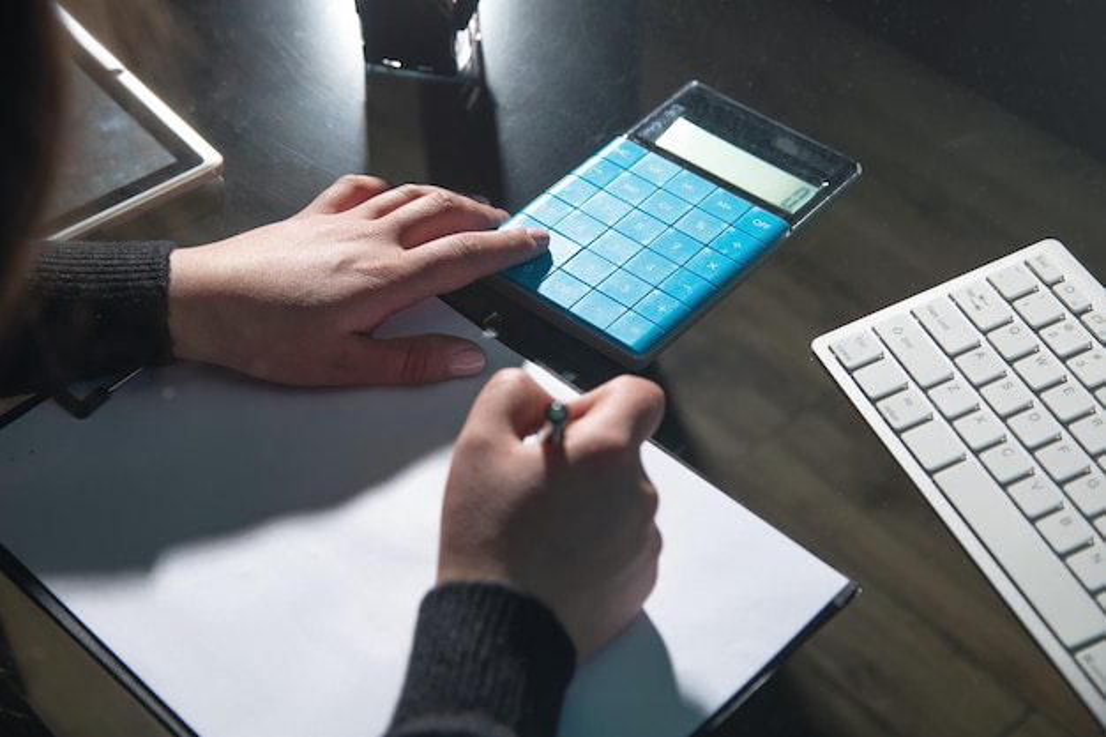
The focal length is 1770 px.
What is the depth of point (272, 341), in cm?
71.9
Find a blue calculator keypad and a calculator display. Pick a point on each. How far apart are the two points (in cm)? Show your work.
Blue calculator keypad: at (638, 243), depth ≈ 76.2 cm
Calculator display: at (735, 165), depth ≈ 79.4 cm
Difference across the image ≈ 5.8 cm
Depth difference = 79.4 - 76.2 = 3.2 cm
Distance = √(difference across the image² + depth difference²) = √(5.8² + 3.2²) = 6.6 cm
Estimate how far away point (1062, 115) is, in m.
0.844
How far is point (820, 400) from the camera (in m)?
0.727
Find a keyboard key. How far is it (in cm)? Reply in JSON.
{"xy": [914, 350], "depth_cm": 72.0}
